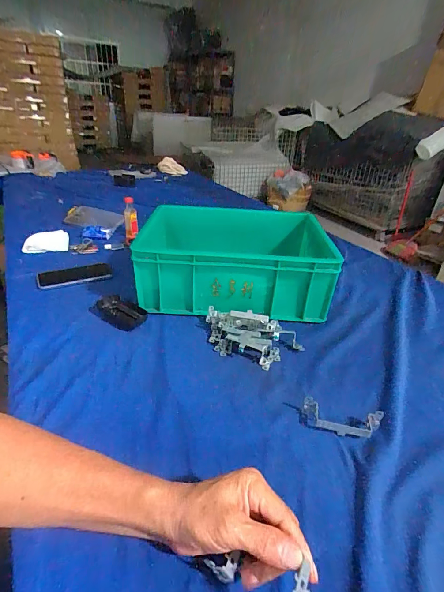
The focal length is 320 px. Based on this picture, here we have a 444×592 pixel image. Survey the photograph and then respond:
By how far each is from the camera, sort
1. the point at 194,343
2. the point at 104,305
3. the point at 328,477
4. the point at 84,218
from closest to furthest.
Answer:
the point at 328,477 < the point at 194,343 < the point at 104,305 < the point at 84,218

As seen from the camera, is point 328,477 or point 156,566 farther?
point 328,477

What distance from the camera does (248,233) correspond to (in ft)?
2.894

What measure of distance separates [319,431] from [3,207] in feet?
4.538

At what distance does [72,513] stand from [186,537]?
0.109 meters

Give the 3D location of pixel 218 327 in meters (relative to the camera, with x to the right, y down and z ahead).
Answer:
(-0.007, 0.058, 0.603)

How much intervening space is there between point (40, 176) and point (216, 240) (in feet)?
3.899

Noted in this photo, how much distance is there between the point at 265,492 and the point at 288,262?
0.397m

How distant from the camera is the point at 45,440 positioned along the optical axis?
318 millimetres

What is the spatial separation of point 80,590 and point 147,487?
0.104 meters

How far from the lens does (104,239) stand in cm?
97.0

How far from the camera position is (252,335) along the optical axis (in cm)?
57.7

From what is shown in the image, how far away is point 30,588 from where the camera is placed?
287mm

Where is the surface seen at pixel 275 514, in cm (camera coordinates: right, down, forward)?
(4.7, 19.2, 28.3)

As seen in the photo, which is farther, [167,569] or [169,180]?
[169,180]

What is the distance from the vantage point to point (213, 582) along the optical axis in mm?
299

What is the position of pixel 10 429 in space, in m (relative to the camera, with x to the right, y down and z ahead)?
(-0.206, 0.130, 0.314)

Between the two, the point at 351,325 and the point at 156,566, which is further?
the point at 351,325

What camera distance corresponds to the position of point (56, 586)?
29.1 cm

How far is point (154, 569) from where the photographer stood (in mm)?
307

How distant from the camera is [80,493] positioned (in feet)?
0.978

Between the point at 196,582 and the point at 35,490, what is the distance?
17.2cm

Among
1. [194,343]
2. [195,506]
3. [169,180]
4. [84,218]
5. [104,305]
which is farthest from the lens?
[169,180]
